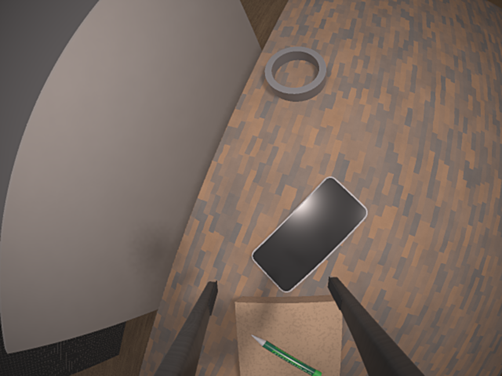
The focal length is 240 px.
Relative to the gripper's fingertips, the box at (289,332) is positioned 3.2 cm right, 12.9 cm down and 9.0 cm forward.
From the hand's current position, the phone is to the right.
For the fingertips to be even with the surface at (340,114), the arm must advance 19.4 cm.
